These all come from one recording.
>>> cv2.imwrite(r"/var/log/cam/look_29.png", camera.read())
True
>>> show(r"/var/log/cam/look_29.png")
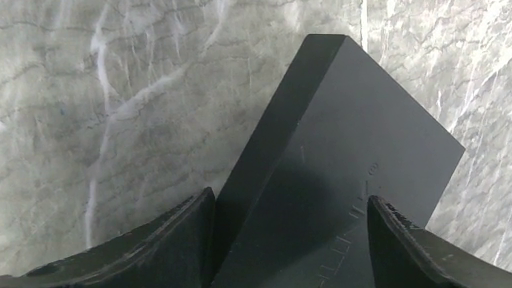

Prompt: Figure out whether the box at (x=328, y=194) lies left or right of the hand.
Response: right

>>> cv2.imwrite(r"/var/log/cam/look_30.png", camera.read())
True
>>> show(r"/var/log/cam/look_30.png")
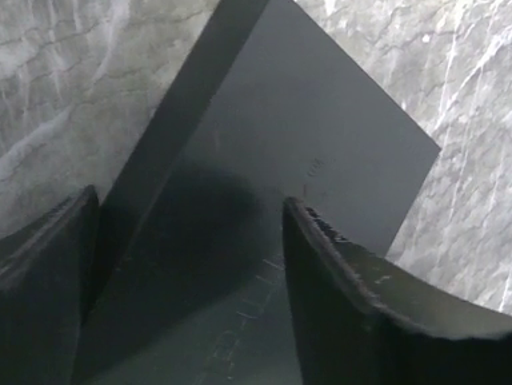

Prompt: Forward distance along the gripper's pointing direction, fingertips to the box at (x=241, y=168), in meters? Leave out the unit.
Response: 0.007

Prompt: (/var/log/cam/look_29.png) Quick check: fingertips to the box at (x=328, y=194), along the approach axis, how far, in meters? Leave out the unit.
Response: 0.005

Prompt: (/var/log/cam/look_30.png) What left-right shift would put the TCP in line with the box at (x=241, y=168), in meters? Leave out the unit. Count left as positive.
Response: -0.014

